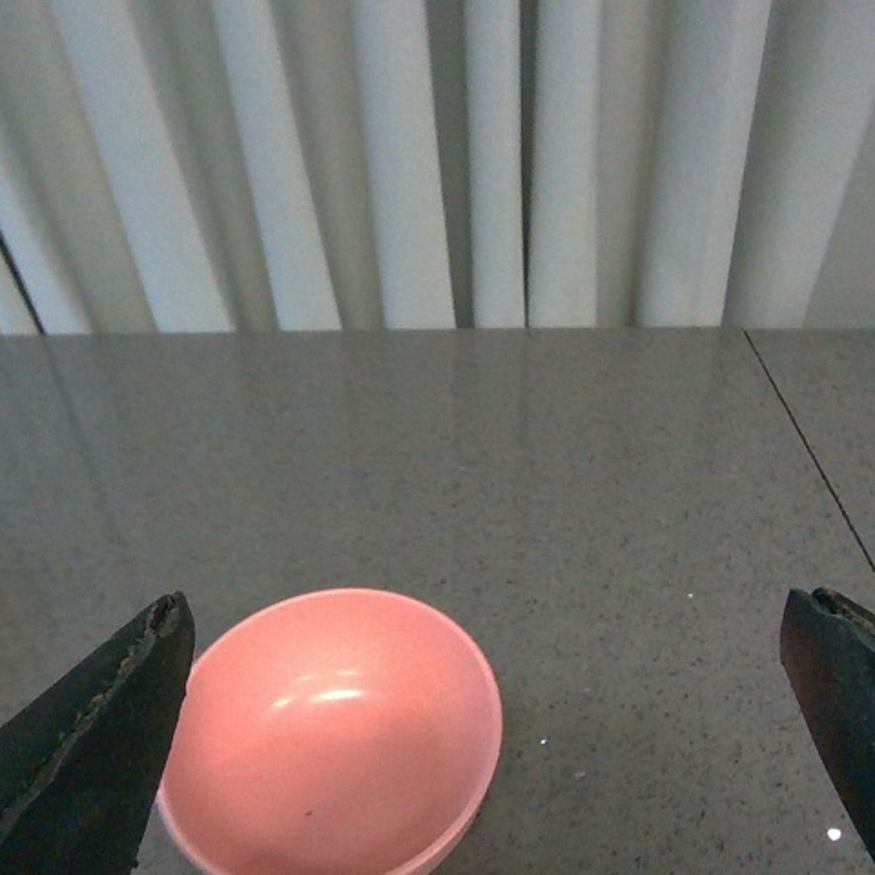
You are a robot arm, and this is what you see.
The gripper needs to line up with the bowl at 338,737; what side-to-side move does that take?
40 mm left
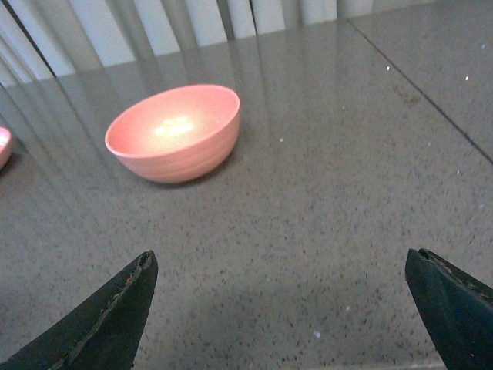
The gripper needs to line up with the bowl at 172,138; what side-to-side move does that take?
97 mm left
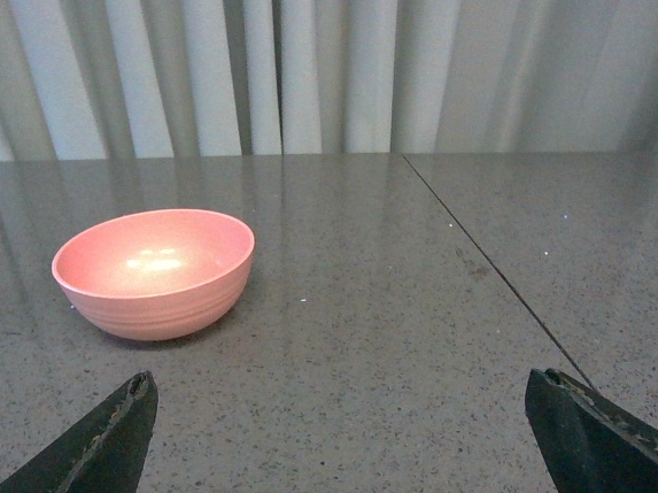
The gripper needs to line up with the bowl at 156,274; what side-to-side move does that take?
119 mm left
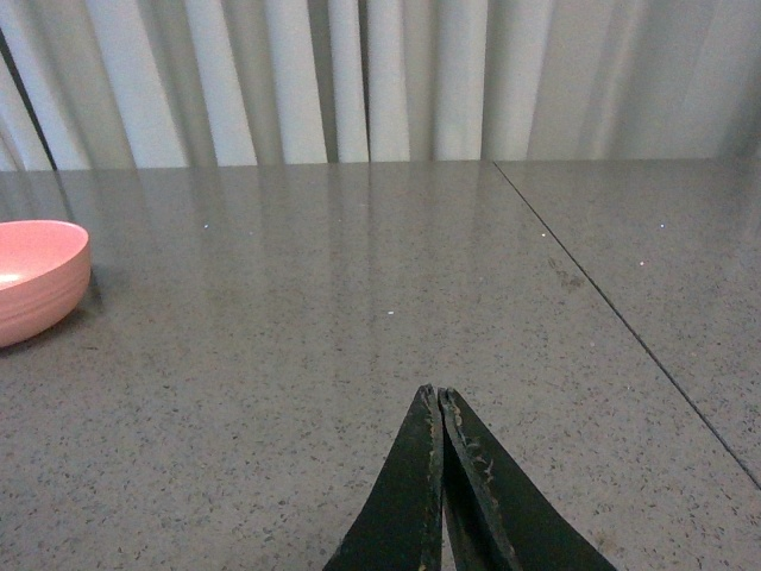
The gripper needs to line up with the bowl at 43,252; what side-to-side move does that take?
281 mm left
